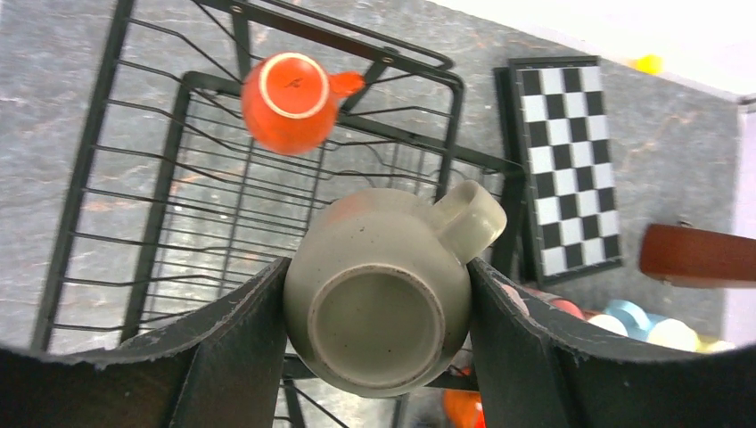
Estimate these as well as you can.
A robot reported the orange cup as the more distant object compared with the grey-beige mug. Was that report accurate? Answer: yes
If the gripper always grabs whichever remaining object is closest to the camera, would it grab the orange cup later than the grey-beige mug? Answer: yes
